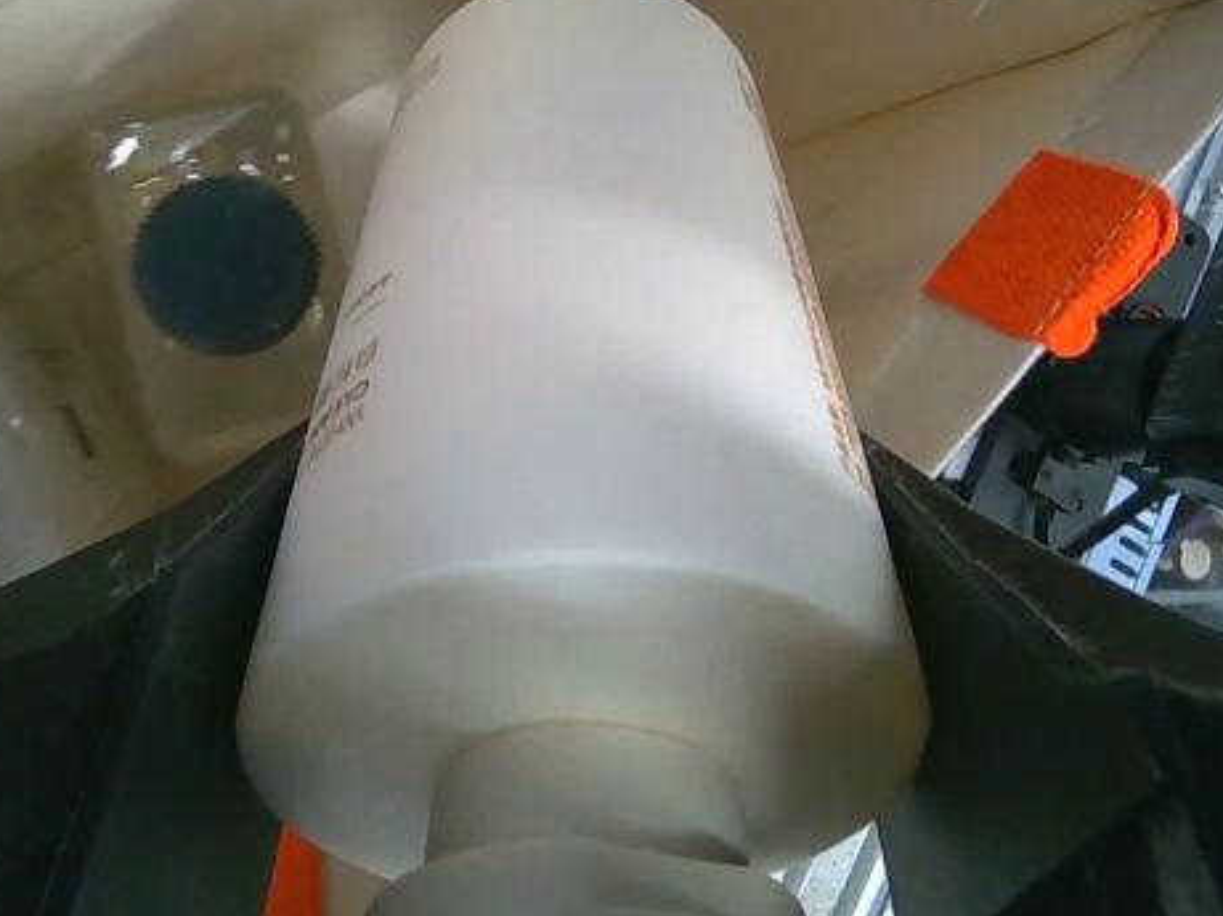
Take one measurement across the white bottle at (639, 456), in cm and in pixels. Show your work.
Actual span ~ 5.9 cm
Opposite edges: (306, 456), (860, 456)
Span in pixels = 860 - 306 = 554 px
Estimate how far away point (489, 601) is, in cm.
8.5
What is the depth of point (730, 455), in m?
0.095
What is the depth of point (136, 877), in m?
0.083
